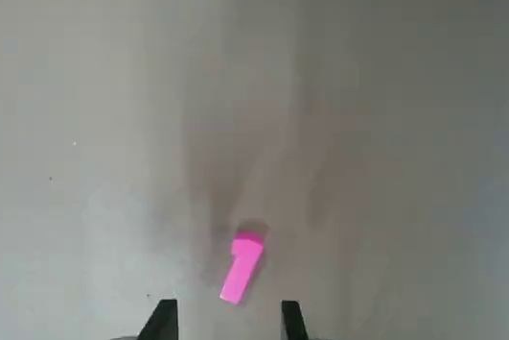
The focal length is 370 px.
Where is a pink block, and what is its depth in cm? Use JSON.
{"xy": [246, 247], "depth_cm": 19.3}
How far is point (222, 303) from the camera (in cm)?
21.2
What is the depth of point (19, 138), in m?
0.194
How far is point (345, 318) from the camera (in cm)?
21.1
